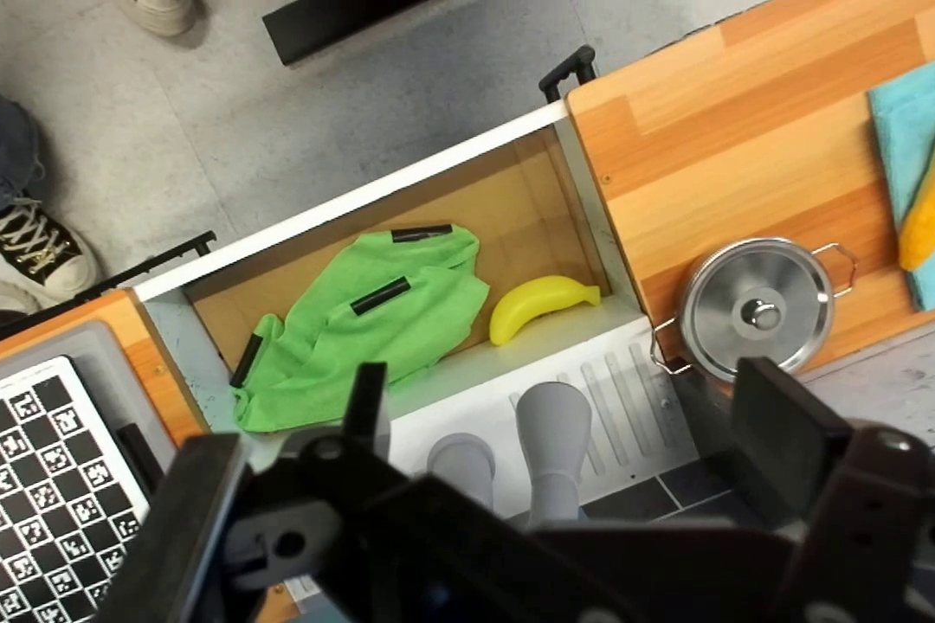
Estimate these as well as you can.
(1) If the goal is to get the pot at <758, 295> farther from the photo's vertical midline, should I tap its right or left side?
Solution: left
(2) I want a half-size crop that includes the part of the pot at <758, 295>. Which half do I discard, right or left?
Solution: left
